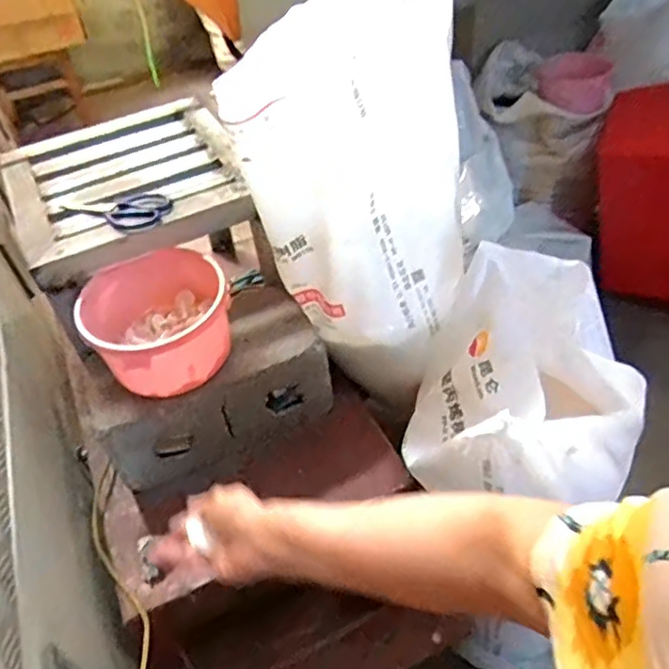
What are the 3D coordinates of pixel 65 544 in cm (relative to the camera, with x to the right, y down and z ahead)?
(-38.3, 29.9, 88.3)

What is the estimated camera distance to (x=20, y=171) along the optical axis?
3.491 feet

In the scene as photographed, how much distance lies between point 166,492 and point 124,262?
381mm

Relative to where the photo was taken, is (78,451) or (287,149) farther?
(78,451)

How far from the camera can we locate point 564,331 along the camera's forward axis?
939 millimetres

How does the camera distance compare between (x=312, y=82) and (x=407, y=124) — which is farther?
(x=407, y=124)

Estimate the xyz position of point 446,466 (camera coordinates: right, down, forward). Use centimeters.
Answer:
(15.2, 17.9, 84.5)

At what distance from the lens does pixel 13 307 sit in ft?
3.84

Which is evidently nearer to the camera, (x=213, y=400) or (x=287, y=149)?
(x=287, y=149)

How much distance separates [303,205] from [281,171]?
6.3 centimetres

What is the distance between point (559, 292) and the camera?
90.5 cm

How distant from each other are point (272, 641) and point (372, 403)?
446mm

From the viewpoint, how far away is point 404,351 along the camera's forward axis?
103.6cm

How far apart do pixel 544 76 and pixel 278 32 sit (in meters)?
1.41

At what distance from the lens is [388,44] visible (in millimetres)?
804

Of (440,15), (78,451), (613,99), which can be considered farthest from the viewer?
(613,99)

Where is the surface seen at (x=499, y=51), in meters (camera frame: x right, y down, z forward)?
(0.517, -0.889, 1.948)

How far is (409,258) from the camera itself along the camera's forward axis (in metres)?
0.97

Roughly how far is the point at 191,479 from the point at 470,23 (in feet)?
5.53

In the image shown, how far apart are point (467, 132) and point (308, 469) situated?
110.6 centimetres

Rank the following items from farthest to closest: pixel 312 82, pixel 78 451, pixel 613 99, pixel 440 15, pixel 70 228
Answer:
pixel 613 99 → pixel 78 451 → pixel 70 228 → pixel 440 15 → pixel 312 82

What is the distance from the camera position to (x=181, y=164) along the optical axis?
1.07 metres

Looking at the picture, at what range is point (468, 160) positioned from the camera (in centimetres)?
169.9
